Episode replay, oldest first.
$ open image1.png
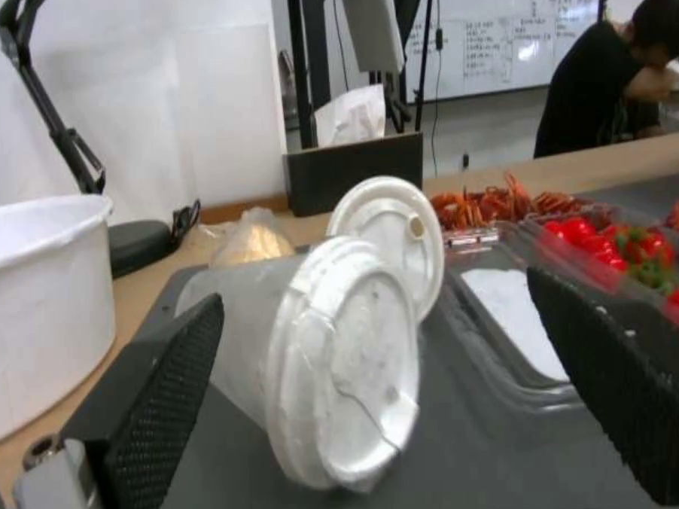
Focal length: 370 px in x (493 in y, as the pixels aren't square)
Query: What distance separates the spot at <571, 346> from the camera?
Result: I'd say 0.092 meters.
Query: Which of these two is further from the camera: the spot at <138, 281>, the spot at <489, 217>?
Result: That's the spot at <138, 281>.
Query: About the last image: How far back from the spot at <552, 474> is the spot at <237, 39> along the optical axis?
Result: The spot at <237, 39> is 0.419 meters farther back.
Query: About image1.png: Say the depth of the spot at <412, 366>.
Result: It's roughly 0.176 meters from the lens.
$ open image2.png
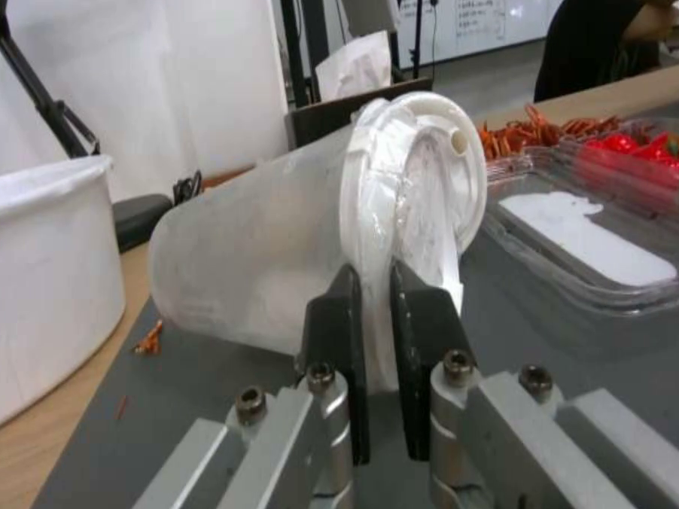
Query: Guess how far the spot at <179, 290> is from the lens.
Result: Close to 0.213 meters.
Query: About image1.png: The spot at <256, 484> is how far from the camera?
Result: Estimated at 0.185 meters.
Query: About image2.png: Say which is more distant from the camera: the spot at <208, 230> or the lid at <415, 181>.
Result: My answer is the spot at <208, 230>.
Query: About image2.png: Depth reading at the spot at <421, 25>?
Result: Estimated at 2.419 meters.
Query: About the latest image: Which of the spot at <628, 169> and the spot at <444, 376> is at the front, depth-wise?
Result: The spot at <444, 376>.
